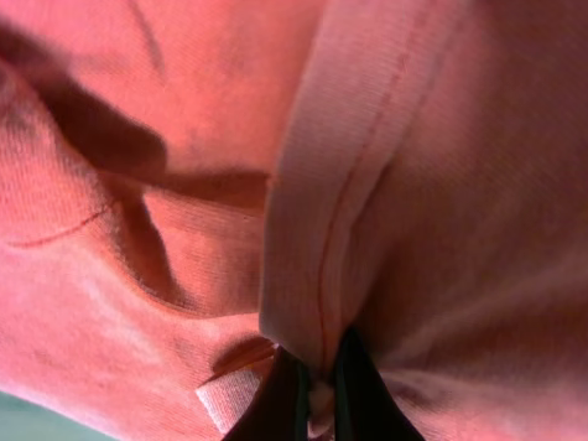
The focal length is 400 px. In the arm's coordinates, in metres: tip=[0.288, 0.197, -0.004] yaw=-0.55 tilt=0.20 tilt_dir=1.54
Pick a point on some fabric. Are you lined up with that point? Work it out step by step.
Fabric: pixel (242, 174)
Where the gripper would land: (318, 363)
Error right in the image ≈ -0.017 m
Error up in the image ≈ 0.045 m
Image right, in the arm's axes = (cos(yaw), sin(yaw)) = (cos(-0.55), sin(-0.55)) = (0.853, -0.523)
Image up, in the arm's axes = (-sin(yaw), cos(yaw)) = (0.523, 0.853)
Move = error right · image right + error up · image up = -0.017 · (0.853, -0.523) + 0.045 · (0.523, 0.853) = (0.009, 0.047) m
New position = tip + move = (0.288, 0.197) + (0.009, 0.047) = (0.297, 0.244) m
Length of the move = √(0.009² + 0.047²) = 0.048 m
Lined up (within 0.02 m)? 0.048 ≥ 0.02, so no
